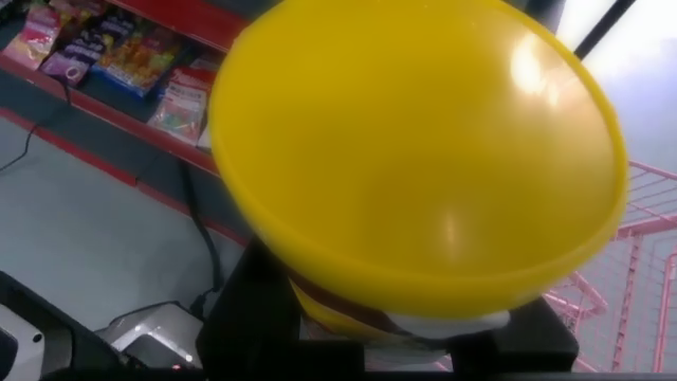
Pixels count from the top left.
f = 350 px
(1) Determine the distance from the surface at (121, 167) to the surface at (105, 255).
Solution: roughly 29.5 cm
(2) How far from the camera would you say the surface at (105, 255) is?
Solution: roughly 113.8 cm
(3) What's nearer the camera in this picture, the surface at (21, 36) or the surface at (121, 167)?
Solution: the surface at (21, 36)
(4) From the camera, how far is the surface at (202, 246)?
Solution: roughly 115.1 cm
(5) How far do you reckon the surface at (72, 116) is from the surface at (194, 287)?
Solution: roughly 76.1 cm
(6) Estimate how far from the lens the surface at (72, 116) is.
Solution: roughly 123.1 cm
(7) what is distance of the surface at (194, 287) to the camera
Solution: roughly 110.9 cm
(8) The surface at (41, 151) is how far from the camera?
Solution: roughly 126.4 cm
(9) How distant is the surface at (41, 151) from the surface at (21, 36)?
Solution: roughly 57.1 cm
